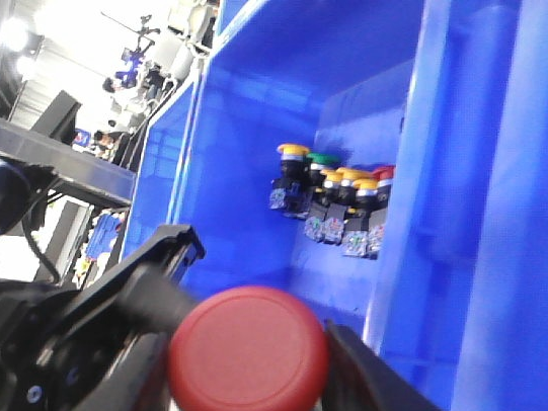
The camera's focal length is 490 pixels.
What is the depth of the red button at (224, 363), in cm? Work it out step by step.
True size ≈ 3.3 cm
Endpoints: (168, 363), (327, 363)
Size in pixels = 327 - 168 = 159 px
Depth = focal length · true size / size in pixels = 490 · 3.3 / 159 = 10.2 cm
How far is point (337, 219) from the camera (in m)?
0.492
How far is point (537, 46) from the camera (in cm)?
14.7
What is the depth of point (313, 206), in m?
0.537
